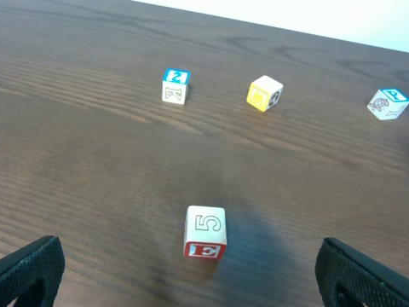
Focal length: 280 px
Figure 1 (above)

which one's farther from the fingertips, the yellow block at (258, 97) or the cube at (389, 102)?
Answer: The cube
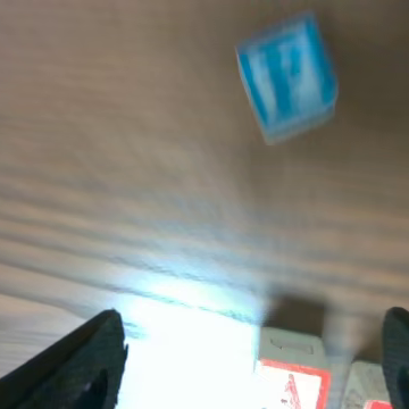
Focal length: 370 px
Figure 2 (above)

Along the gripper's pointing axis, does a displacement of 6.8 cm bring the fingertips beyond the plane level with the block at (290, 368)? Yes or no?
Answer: Yes
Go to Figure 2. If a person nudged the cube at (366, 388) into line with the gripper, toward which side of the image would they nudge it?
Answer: Left
